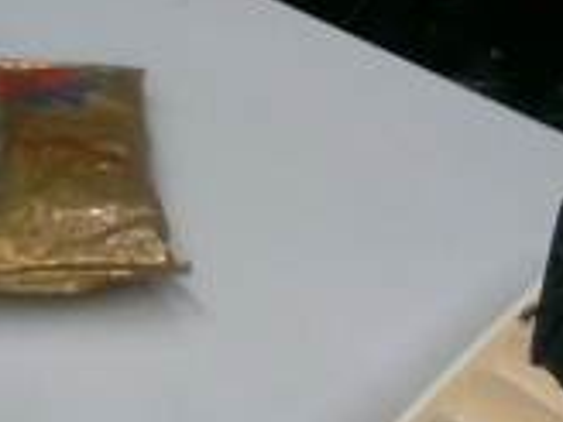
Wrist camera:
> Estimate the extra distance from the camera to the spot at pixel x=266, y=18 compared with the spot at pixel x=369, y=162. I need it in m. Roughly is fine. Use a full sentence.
In this image, the spot at pixel x=266, y=18 is behind the spot at pixel x=369, y=162 by roughly 0.15 meters.
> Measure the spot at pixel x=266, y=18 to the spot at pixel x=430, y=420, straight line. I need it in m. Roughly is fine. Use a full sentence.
As the crow flies, the spot at pixel x=266, y=18 to the spot at pixel x=430, y=420 is 0.44 meters.
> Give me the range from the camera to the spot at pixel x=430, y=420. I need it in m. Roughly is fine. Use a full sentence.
The scene depth at the spot at pixel x=430, y=420 is 0.22 meters.
